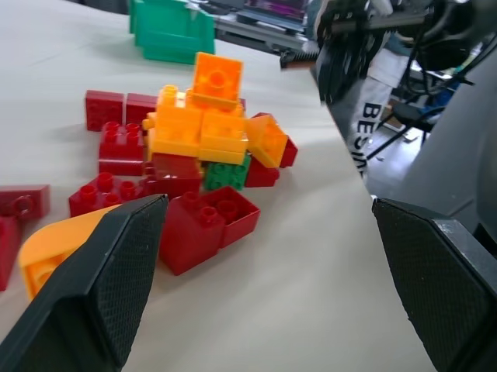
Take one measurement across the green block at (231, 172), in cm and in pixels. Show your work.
Real size ~ 3.0 cm
Edge pixels: (206, 172), (247, 172)
Size in pixels = 247 - 206 = 41 px
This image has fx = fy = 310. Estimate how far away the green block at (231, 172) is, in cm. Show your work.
Distance from the camera = focal length * real size / size in pixels = 310 * 3.0 / 41 = 22.7 cm
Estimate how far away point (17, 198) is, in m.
0.157
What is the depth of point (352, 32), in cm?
26.5
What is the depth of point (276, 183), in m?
0.275
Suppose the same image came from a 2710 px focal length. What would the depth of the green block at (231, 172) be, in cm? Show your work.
Distance from the camera = focal length * real size / size in pixels = 2710 * 3.0 / 41 = 198.3 cm
